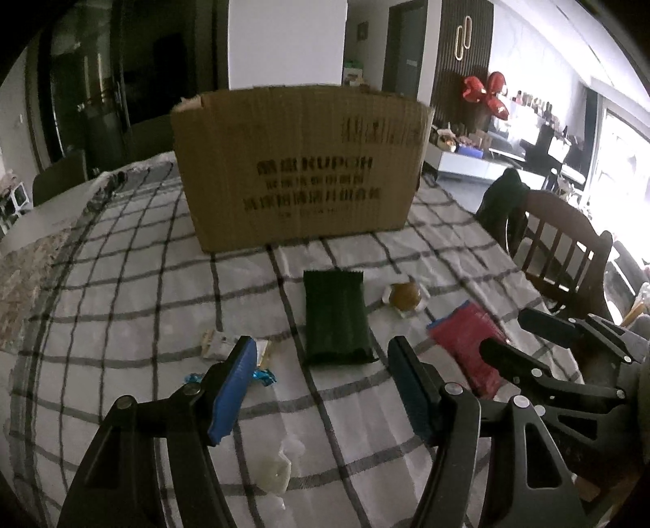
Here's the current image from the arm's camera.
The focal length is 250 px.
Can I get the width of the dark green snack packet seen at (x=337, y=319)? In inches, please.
Approximately 1.8 in

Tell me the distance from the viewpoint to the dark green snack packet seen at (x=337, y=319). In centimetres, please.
Approximately 18.4 cm

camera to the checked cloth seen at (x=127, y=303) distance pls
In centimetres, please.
Approximately 18.8 cm

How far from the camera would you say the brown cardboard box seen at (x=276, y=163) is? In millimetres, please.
Approximately 186 mm

